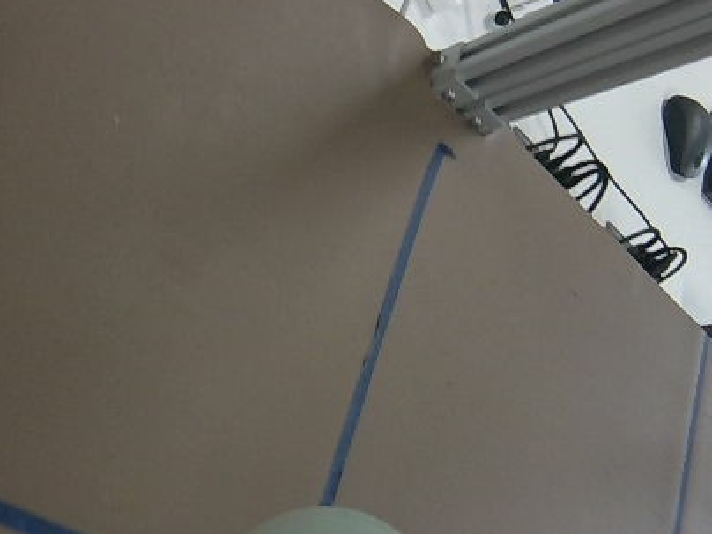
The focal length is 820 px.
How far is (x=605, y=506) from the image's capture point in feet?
2.139

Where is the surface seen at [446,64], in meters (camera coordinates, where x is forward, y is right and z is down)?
(0.587, 0.063, -0.142)

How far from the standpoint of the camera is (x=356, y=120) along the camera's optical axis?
537mm

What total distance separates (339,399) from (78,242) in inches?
7.19

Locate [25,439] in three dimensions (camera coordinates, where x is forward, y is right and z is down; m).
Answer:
(0.357, -0.149, 0.078)

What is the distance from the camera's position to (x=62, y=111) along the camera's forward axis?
0.396 m

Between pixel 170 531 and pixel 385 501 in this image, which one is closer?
pixel 170 531

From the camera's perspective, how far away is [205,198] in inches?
17.56

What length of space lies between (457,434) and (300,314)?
0.149 meters

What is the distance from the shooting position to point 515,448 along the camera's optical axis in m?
0.590

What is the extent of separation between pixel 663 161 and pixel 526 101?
42.3 cm

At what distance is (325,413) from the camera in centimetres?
47.8

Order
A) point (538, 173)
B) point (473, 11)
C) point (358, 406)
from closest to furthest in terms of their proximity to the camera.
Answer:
point (358, 406) → point (538, 173) → point (473, 11)

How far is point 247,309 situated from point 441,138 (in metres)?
0.216

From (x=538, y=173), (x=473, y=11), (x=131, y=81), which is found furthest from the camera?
(x=473, y=11)

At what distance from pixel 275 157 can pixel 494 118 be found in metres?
0.181

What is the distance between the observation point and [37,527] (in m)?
0.355

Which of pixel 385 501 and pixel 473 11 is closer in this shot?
pixel 385 501

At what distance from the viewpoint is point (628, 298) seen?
72.5cm

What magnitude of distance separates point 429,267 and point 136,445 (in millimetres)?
244

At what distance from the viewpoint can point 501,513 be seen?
0.568 meters

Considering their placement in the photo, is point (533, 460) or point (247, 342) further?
point (533, 460)

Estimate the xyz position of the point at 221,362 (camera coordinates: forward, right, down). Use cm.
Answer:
(43.6, -7.2, 5.1)
